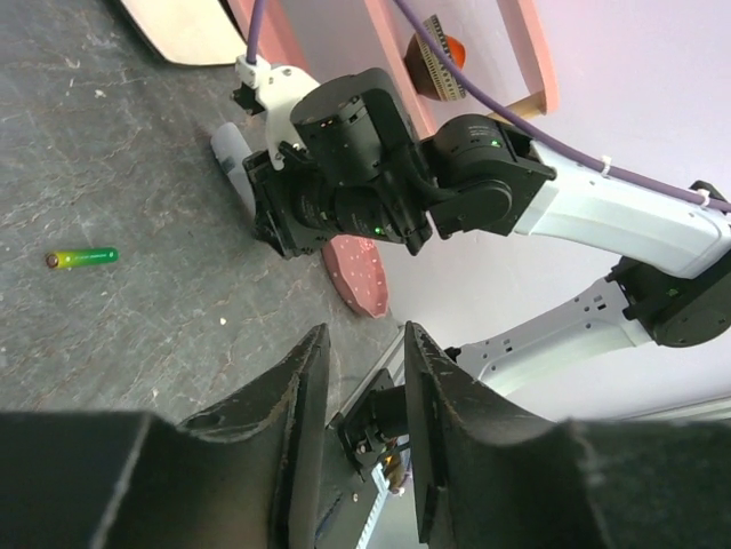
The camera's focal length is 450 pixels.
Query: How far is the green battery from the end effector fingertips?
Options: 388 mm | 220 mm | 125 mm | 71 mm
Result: 220 mm
